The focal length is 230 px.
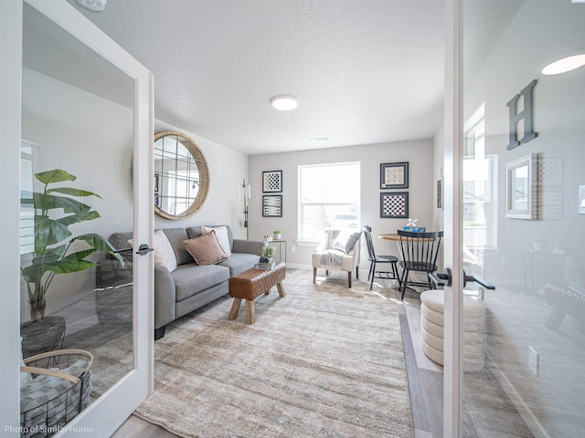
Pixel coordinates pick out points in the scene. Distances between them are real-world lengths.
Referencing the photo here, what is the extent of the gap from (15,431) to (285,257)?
164 inches

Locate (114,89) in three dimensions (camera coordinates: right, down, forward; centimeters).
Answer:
(-109, -79, 143)

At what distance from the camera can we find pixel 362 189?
4.50 meters

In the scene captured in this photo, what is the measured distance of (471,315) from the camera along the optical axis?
101 cm

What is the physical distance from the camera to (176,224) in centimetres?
353

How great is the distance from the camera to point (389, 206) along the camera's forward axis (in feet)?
14.2

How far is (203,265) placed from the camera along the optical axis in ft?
10.0

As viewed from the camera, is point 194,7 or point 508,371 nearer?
point 508,371

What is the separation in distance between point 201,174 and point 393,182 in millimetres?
3408

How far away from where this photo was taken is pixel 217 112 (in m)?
2.98

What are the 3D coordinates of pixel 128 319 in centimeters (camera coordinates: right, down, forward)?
(-102, 63, 145)

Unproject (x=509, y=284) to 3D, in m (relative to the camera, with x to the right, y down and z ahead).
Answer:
(0.84, 0.25, 0.91)

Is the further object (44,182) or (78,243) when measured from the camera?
(78,243)

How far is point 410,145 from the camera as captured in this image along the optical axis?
13.7 feet

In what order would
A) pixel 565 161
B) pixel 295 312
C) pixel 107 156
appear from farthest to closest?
pixel 295 312 → pixel 107 156 → pixel 565 161

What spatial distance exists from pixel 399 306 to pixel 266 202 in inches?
130

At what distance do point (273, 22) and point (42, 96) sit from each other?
1.35 m

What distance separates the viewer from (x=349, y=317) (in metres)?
2.64

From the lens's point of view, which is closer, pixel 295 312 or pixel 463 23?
pixel 463 23

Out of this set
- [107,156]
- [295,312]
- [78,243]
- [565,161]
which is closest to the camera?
[565,161]

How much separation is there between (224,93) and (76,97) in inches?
54.0

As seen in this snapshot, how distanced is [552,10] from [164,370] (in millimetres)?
2690

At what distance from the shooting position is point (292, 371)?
5.65 ft
